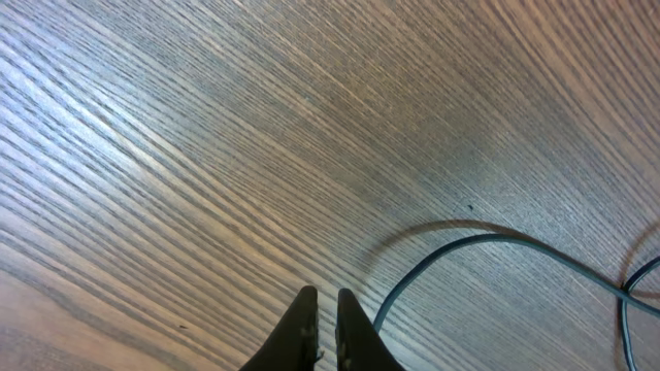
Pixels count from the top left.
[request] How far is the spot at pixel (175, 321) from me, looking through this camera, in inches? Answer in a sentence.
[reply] Relative to the camera, the spot at pixel (175, 321) sits at a depth of 7.2in.
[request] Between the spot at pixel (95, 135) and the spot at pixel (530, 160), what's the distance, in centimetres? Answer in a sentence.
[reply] The real-world distance between the spot at pixel (95, 135) and the spot at pixel (530, 160) is approximately 18.9cm.
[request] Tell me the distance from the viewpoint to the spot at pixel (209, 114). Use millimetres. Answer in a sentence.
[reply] The spot at pixel (209, 114) appears at a camera distance of 136mm.
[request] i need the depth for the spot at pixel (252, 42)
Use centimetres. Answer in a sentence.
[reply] The estimated depth of the spot at pixel (252, 42) from the camera is 12.6cm.
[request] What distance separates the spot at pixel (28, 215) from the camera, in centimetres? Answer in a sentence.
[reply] Seen from the camera, the spot at pixel (28, 215) lies at a depth of 15.3cm.
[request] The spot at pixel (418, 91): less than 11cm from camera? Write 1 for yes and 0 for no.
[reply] 0
